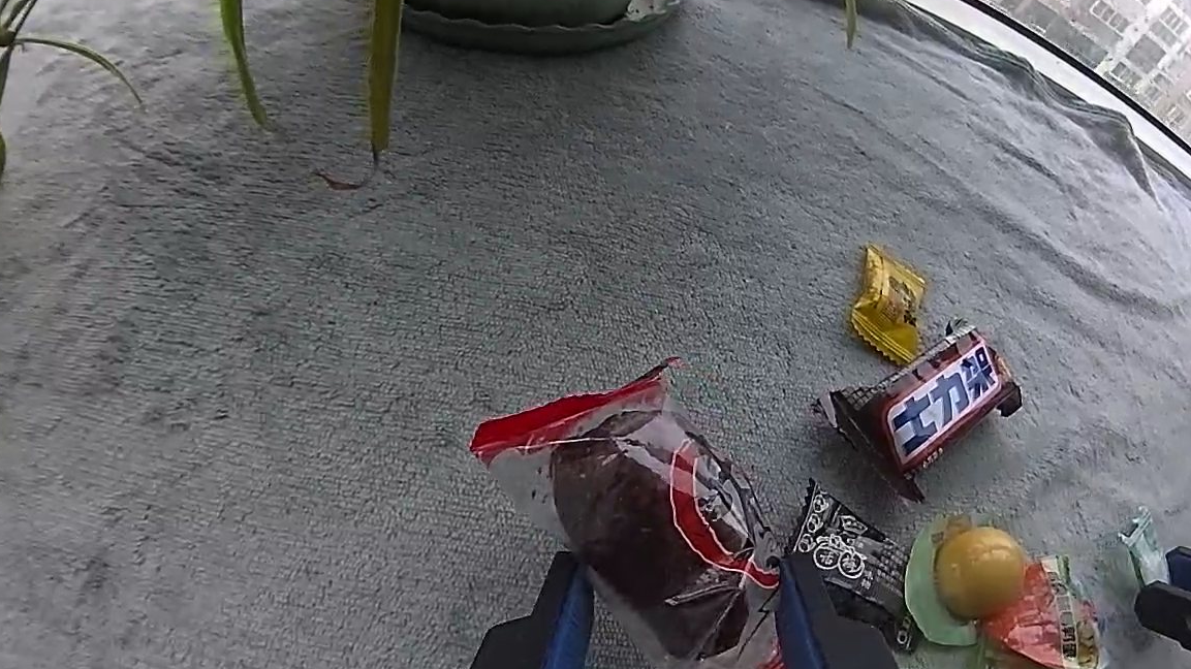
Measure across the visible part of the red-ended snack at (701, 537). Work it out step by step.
Real size ≈ 3.3 cm
Opposite edges: (608, 597), (755, 503)
Apparent size = √((755 − 608)² + (597 − 503)²) = 174 px
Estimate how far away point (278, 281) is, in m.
0.151
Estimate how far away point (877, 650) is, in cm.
8.6
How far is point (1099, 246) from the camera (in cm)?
30.2
